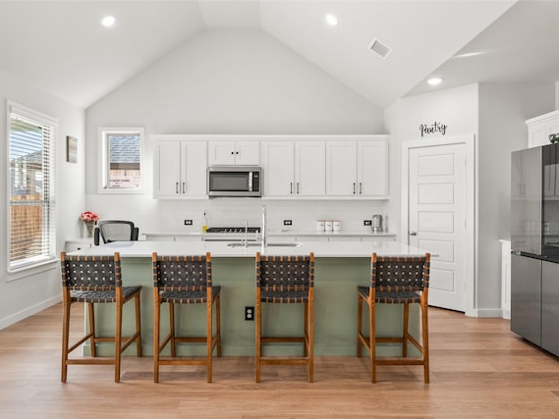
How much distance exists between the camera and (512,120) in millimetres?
4713

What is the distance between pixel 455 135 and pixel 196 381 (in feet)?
13.1

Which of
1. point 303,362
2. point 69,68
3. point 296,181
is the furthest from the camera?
point 296,181

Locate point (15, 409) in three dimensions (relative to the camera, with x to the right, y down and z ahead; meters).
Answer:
(-1.69, 1.28, 2.50)

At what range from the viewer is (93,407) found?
2.53 meters

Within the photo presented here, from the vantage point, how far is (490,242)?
473cm

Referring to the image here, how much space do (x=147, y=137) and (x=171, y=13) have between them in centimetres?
183

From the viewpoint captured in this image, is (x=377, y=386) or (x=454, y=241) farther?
(x=454, y=241)

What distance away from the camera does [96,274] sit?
2835 mm

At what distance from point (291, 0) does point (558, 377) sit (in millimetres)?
4456

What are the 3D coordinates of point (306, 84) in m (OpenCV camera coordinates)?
(0.40, -1.90, 6.06)

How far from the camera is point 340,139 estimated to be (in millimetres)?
5725

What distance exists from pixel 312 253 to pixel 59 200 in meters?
3.97

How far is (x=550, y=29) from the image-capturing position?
10.9ft

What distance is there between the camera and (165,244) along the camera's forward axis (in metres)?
3.59

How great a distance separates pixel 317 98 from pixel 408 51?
209 cm

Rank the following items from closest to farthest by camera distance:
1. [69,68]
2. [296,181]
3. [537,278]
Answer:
1. [537,278]
2. [69,68]
3. [296,181]

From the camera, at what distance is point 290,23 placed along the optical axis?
5.17m

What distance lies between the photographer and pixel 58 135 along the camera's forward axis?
519cm

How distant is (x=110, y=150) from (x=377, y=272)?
4.79m

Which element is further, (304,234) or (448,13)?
(304,234)

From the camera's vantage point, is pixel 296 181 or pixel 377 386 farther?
pixel 296 181

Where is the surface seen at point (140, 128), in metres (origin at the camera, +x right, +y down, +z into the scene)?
(-2.10, -1.24, 5.98)
